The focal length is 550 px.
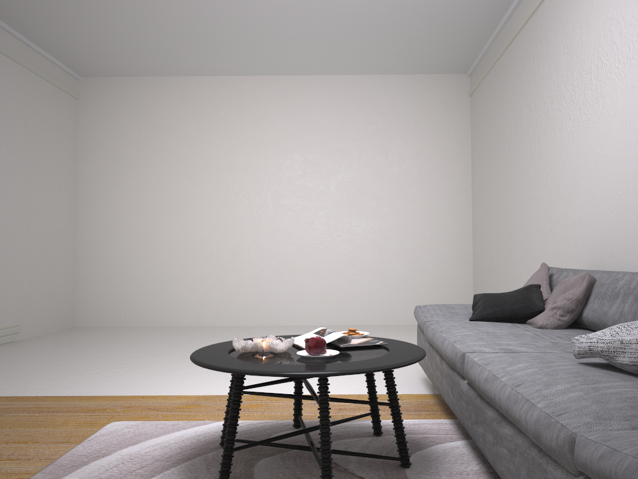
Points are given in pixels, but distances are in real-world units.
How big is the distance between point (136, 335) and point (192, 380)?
2.65 metres

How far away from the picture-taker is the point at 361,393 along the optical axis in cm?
339

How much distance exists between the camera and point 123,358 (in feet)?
15.4

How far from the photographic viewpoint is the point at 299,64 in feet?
22.1

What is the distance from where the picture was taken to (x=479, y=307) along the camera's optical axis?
10.4 ft

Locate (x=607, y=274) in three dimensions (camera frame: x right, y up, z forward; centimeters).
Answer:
(134, -17, 278)

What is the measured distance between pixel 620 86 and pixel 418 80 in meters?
4.08

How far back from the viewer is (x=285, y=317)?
701 cm

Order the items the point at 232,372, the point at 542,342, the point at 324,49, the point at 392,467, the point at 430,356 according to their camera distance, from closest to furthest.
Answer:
1. the point at 232,372
2. the point at 392,467
3. the point at 542,342
4. the point at 430,356
5. the point at 324,49

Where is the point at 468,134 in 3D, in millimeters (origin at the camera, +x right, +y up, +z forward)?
(1633, 1357, 7091)

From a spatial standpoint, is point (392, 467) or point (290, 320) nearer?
point (392, 467)

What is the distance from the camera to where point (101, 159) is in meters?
7.10

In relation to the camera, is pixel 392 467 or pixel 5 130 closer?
pixel 392 467

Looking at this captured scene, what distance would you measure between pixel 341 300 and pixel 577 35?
419 cm

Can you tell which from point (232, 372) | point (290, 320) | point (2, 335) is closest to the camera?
point (232, 372)

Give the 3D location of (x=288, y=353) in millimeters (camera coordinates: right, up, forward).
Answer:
(-210, -455, 2219)

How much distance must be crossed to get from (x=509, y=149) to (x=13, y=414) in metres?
4.61

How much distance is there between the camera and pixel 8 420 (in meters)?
2.83

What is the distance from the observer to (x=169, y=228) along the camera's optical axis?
7066mm

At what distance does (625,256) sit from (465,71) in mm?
4411

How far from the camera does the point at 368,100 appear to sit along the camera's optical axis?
712cm

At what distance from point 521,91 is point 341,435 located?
3797 mm

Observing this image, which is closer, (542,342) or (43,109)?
(542,342)
